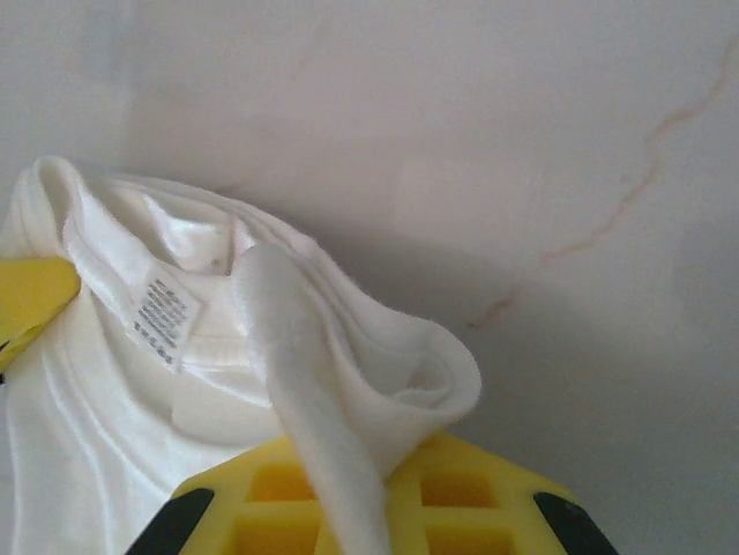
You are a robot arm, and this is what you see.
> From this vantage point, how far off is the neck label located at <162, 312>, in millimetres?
144 mm
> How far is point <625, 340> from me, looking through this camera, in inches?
4.1 in
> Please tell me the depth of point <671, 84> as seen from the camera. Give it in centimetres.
9.8 cm
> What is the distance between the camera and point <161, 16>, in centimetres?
22.9 cm
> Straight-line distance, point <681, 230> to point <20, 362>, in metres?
0.241 m
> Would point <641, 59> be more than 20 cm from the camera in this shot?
Nope
